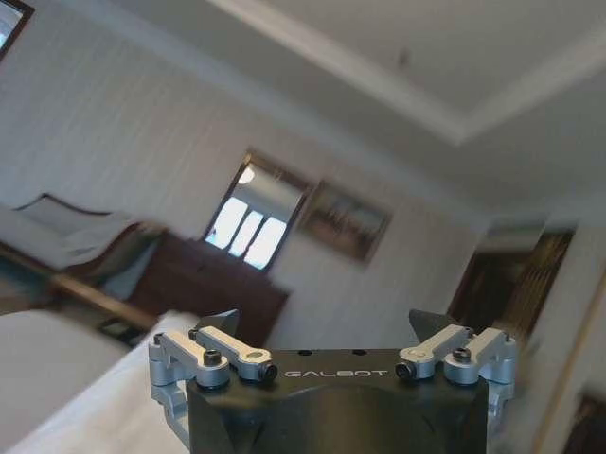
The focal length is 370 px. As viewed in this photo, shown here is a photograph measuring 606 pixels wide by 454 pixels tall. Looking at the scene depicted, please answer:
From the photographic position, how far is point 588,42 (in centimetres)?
177.3

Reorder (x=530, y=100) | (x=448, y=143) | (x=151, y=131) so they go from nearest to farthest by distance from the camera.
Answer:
(x=530, y=100) < (x=448, y=143) < (x=151, y=131)

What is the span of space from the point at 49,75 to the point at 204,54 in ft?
4.670

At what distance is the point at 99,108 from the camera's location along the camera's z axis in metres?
3.429

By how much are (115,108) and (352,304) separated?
9.546 ft

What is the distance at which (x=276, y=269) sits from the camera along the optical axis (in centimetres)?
357.4

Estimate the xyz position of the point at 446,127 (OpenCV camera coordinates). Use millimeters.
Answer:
(1077, -803, 2836)

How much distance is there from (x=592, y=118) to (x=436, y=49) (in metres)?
0.946

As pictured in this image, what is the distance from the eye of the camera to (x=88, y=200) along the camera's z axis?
132.55 inches

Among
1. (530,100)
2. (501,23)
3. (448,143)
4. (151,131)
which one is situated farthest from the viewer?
(151,131)

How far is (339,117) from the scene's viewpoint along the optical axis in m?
3.423

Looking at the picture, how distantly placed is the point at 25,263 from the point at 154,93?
73.85 inches

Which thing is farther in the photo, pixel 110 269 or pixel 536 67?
pixel 110 269

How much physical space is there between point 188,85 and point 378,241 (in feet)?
7.829

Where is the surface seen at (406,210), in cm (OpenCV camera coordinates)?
(103.5, -22.3, 380.5)

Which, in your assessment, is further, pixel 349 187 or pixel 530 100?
pixel 349 187

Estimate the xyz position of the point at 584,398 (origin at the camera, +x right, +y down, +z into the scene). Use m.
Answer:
(1.491, 0.889, 1.979)

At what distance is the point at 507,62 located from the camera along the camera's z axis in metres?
2.108

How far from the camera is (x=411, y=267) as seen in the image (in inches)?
148.41

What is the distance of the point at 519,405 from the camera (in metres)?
2.415

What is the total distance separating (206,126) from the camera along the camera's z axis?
3.566 metres

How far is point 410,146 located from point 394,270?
1.233m
